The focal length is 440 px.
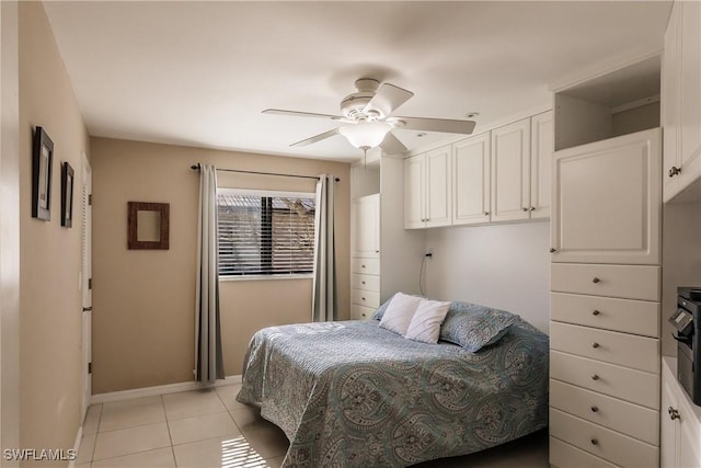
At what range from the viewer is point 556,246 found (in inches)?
107

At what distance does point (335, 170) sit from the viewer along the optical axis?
16.8 ft

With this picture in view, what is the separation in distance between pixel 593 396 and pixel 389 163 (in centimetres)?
286

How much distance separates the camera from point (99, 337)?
13.2ft

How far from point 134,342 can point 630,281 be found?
408 cm

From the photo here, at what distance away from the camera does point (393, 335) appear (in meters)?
3.56

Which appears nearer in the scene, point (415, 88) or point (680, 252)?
point (680, 252)

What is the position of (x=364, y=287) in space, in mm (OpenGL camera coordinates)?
(154, -602, -4879)

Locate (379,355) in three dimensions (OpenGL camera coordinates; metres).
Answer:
(0.19, -0.80, -2.87)

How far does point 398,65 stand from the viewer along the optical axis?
2445 millimetres

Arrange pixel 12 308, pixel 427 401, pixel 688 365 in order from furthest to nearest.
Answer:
pixel 427 401 → pixel 688 365 → pixel 12 308

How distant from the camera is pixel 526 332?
3.16 metres

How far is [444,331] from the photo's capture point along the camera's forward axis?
3369mm

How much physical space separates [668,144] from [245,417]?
138 inches

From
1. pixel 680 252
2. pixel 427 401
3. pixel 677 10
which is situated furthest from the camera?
pixel 427 401

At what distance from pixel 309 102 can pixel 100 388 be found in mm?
3247

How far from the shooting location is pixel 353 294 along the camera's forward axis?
5.12m

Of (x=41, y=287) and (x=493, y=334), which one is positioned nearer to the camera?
(x=41, y=287)

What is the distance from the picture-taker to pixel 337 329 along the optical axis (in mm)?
3754

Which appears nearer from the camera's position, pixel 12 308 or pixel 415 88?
pixel 12 308

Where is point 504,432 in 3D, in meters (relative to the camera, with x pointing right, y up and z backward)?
(1.01, -1.30, -2.86)

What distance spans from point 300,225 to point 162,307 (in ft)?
5.51

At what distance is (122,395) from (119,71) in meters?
3.01
